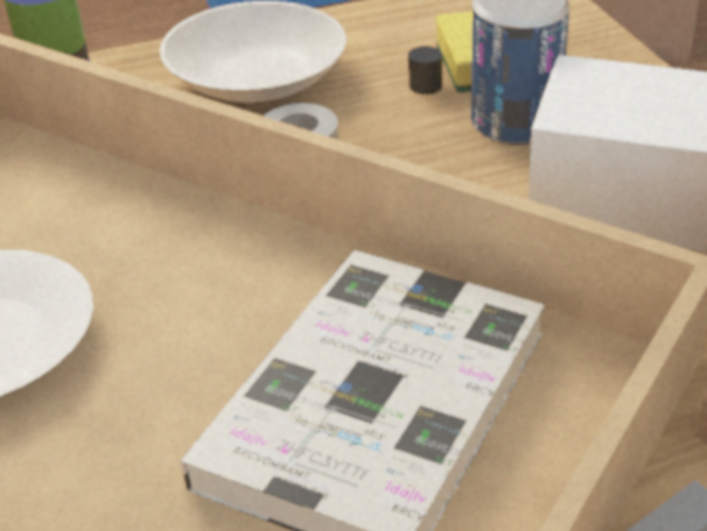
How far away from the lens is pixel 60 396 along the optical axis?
2.253 feet

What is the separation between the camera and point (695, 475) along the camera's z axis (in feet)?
2.006

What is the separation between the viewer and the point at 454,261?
2.445ft

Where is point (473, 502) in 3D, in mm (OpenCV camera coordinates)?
(65, 128, 605)

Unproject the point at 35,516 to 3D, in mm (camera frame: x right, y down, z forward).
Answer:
(-168, 133, 619)

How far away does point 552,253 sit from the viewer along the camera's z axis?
2.271 feet

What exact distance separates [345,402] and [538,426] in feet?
0.369

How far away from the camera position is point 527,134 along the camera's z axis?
865 mm

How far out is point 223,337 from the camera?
719 mm

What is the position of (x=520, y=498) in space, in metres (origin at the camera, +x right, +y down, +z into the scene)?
(0.091, 0.126, 0.604)

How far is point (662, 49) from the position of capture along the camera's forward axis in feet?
7.315

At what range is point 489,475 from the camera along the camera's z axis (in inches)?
24.33

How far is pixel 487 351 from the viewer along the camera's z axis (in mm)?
658
